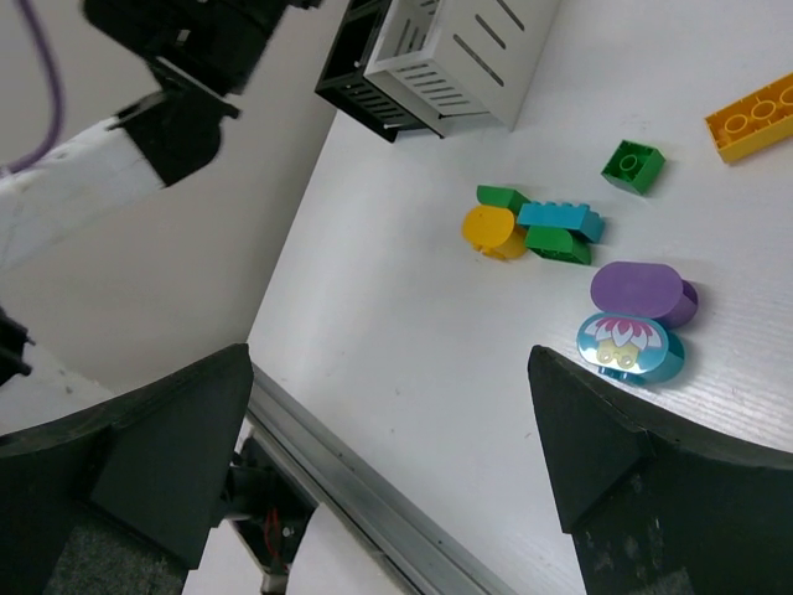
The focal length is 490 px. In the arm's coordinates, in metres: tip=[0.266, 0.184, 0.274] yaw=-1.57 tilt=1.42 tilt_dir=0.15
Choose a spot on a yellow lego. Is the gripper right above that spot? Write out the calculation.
Yellow lego: pixel (758, 120)
Spot straight below the gripper: (688, 456)
Offset right in the image ≈ 0.103 m
Offset up in the image ≈ 0.197 m
Image right, in the arm's axes = (cos(yaw), sin(yaw)) = (cos(-1.57), sin(-1.57)) = (0.001, -1.000)
Image up, in the arm's axes = (-sin(yaw), cos(yaw)) = (1.000, 0.001)
Move = offset right × image right + offset up × image up = 0.103 × (0.001, -1.000) + 0.197 × (1.000, 0.001) = (0.197, -0.103) m
Target = tip + move = (0.266, 0.184) + (0.197, -0.103) = (0.463, 0.081) m
Distance to move = √(0.197² + (-0.103)²) = 0.222 m
Lined up (within 0.02 m)? 0.222 ≥ 0.02, so no
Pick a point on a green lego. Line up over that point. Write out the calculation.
Green lego: pixel (635, 166)
Spot straight below the gripper: (688, 456)
Offset right in the image ≈ 0.024 m (as if seen from straight overhead; perspective puts the point's pixel left of the landing spot)
Offset up in the image ≈ 0.207 m
Image right, in the arm's axes = (cos(yaw), sin(yaw)) = (cos(-1.57), sin(-1.57)) = (0.001, -1.000)
Image up, in the arm's axes = (-sin(yaw), cos(yaw)) = (1.000, 0.001)
Move = offset right × image right + offset up × image up = 0.024 × (0.001, -1.000) + 0.207 × (1.000, 0.001) = (0.207, -0.024) m
Target = tip + move = (0.266, 0.184) + (0.207, -0.024) = (0.473, 0.160) m
Distance to move = √(0.207² + (-0.024)²) = 0.208 m
Lined up before moving (within 0.02 m)? 0.208 ≥ 0.02, so no
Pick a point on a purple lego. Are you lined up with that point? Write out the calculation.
Purple lego: pixel (646, 290)
Spot straight below the gripper: (688, 456)
Offset right in the image ≈ 0.011 m (as if seen from straight overhead; perspective puts the point's pixel left of the landing spot)
Offset up in the image ≈ 0.103 m
Image right, in the arm's axes = (cos(yaw), sin(yaw)) = (cos(-1.57), sin(-1.57)) = (0.001, -1.000)
Image up, in the arm's axes = (-sin(yaw), cos(yaw)) = (1.000, 0.001)
Move = offset right × image right + offset up × image up = 0.011 × (0.001, -1.000) + 0.103 × (1.000, 0.001) = (0.103, -0.011) m
Target = tip + move = (0.266, 0.184) + (0.103, -0.011) = (0.369, 0.173) m
Distance to move = √(0.103² + (-0.011)²) = 0.104 m
Lined up (within 0.02 m)? 0.104 ≥ 0.02, so no
